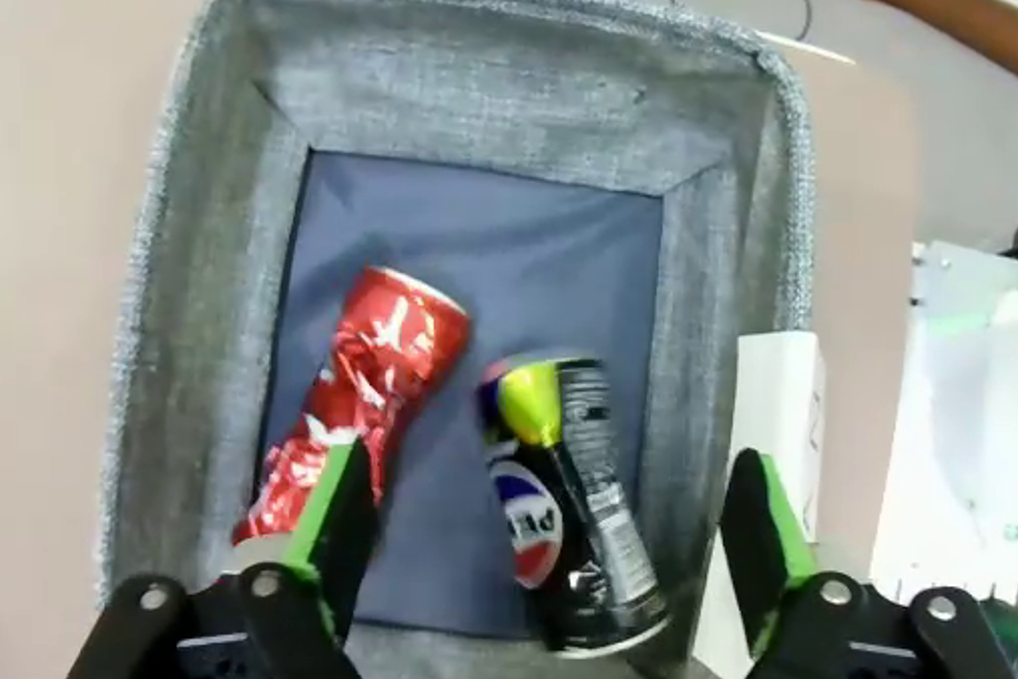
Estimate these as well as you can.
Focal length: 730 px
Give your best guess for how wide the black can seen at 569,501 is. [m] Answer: 0.045
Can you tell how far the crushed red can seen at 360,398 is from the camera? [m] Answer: 0.261
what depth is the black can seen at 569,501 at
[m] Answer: 0.254
